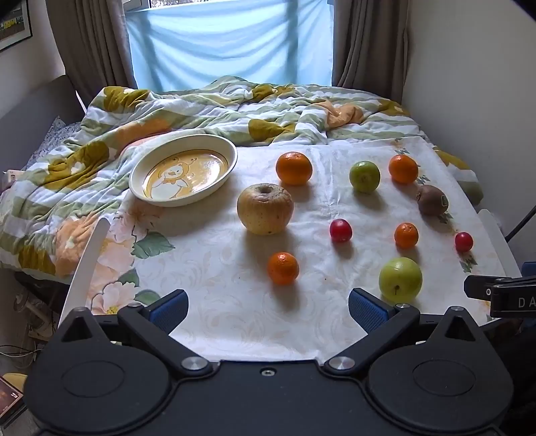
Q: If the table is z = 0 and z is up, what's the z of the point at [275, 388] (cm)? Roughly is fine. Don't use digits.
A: twenty centimetres
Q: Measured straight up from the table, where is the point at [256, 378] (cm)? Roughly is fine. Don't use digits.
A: nineteen centimetres
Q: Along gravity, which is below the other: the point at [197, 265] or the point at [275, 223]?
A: the point at [197, 265]
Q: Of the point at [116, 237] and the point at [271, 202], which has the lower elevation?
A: the point at [116, 237]
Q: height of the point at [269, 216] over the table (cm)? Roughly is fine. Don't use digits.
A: four centimetres
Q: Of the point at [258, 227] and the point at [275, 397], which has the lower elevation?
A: the point at [258, 227]
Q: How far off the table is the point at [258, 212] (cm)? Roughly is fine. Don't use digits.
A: five centimetres
